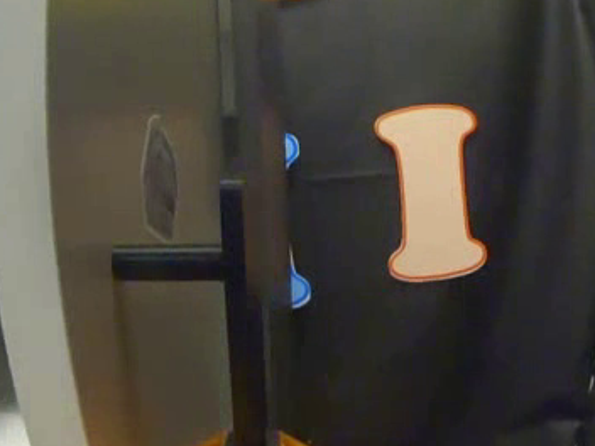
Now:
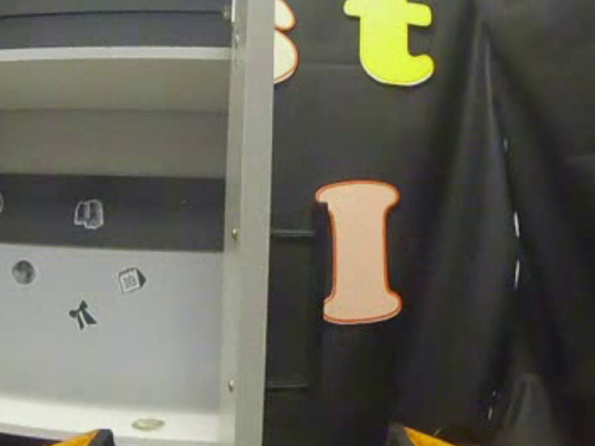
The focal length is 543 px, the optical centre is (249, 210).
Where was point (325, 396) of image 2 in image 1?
[400, 365]
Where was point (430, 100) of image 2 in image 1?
[504, 7]
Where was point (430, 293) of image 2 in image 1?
[520, 238]
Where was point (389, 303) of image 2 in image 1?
[472, 253]
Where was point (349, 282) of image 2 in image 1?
[421, 230]
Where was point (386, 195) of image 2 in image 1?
[460, 121]
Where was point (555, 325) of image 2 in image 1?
out of view
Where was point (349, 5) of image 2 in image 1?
out of view
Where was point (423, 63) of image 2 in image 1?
out of view
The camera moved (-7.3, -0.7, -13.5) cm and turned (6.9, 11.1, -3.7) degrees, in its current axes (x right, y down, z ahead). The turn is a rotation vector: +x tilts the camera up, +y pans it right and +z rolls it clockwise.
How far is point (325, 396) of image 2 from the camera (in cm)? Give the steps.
Same point in image 1: (400, 365)
Lens distortion: too large to triangulate
Depth ≈ 85.7 cm
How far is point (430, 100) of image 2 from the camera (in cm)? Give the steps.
Same point in image 1: (504, 7)
Lens distortion: too large to triangulate
Depth ≈ 90.0 cm
